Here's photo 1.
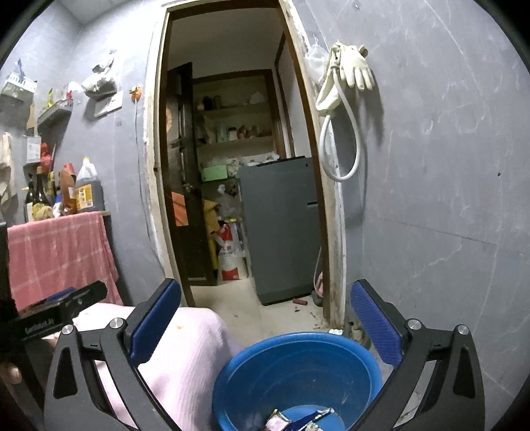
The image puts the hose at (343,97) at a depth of 22.7 inches.
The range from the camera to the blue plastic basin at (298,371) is 14.2 inches.
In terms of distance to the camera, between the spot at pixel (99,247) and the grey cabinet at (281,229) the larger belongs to the grey cabinet at (281,229).
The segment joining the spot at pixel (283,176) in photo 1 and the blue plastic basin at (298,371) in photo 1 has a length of 37.8 inches.
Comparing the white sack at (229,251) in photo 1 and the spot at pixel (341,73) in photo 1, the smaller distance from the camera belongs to the spot at pixel (341,73) in photo 1.
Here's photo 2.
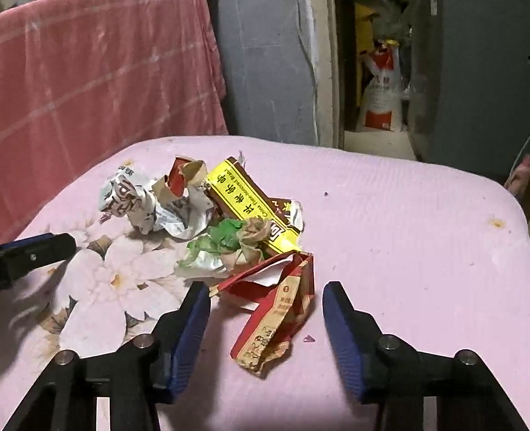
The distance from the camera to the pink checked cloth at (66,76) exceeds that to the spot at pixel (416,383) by 7.6 inches.
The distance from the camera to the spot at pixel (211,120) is 22.1 inches.
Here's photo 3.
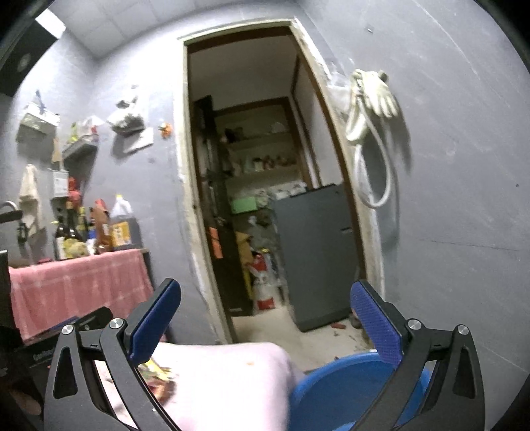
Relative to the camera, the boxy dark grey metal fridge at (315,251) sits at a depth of 44.5 inches.
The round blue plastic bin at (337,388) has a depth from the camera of 12.7 inches.
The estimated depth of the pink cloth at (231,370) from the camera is 10.9 inches.
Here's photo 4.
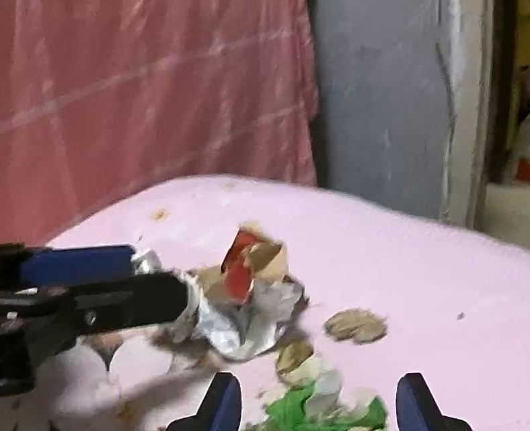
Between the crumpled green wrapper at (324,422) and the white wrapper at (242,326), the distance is 2.9 inches.
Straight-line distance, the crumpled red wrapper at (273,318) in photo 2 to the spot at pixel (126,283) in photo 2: 3.7 inches.
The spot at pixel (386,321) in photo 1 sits 2.7 inches from the camera.
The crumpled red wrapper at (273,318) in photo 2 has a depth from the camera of 4.2 inches.
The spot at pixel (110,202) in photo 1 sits 26.9 inches from the camera.
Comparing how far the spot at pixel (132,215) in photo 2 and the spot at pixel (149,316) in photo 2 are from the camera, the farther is the spot at pixel (132,215) in photo 2.
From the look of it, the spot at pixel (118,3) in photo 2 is 10.9 inches from the camera.
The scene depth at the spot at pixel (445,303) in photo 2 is 4.6 inches.
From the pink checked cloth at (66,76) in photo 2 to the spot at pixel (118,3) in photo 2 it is 5.6 inches.
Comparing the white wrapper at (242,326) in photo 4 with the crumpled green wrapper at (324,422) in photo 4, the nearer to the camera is the crumpled green wrapper.
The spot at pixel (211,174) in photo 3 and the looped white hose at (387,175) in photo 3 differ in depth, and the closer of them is the looped white hose at (387,175) in photo 3.
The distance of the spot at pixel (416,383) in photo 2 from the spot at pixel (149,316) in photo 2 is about 4.8 inches.
